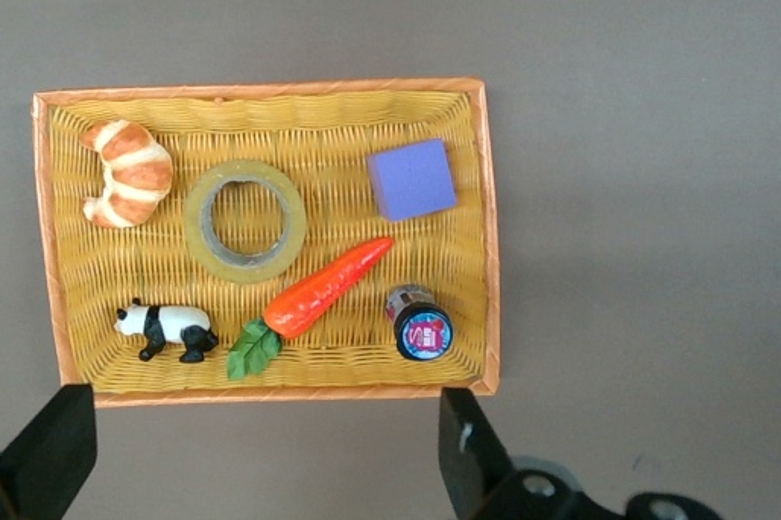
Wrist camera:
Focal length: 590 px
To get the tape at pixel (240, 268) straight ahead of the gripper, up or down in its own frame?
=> Down
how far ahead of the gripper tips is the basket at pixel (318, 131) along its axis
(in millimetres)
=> 418 mm
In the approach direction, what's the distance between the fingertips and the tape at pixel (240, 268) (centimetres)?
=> 36.9 cm
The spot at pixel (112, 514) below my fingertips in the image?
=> Yes
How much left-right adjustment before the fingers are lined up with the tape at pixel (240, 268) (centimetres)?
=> 4.8 cm left
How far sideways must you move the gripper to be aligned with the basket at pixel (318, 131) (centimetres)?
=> 2.3 cm right
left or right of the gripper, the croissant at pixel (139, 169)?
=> Left
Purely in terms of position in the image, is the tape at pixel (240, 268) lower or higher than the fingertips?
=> Higher
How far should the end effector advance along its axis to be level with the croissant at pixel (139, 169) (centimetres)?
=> 36.7 cm
